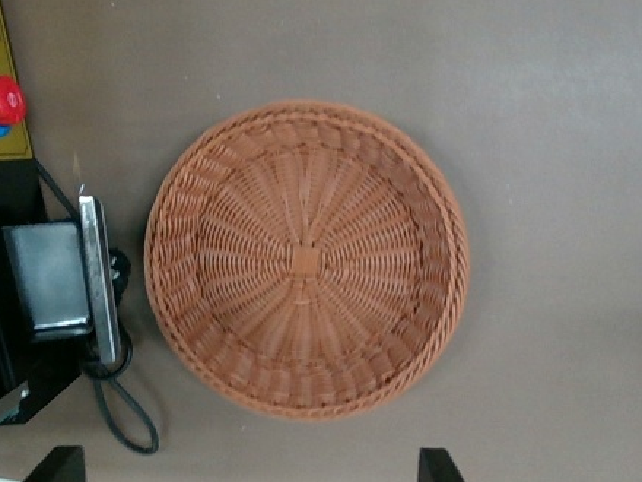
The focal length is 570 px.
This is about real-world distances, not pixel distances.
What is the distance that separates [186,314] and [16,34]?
1.022 feet

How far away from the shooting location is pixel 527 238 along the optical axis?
0.546 meters

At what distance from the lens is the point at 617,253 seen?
0.544m

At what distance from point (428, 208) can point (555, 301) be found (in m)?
0.168

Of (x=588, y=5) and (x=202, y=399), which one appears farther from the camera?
(x=202, y=399)

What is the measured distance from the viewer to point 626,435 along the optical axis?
57.6cm

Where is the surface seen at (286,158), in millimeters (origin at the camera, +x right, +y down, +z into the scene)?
(-32, -76, 528)

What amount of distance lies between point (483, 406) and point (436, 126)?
0.938 feet

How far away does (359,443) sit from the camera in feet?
1.949

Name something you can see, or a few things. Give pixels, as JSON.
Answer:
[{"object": "cable", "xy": [120, 414]}]

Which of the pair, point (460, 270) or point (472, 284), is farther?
point (472, 284)

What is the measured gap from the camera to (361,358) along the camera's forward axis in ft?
1.816

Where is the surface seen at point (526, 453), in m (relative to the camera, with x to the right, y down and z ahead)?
(0.214, 0.222, 0.586)

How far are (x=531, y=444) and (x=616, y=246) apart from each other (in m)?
0.219

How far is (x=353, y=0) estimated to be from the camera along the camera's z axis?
517 millimetres

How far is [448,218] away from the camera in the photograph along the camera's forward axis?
0.485 meters

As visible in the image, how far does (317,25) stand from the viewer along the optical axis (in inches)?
20.53

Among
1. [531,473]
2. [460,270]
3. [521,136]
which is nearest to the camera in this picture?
[460,270]
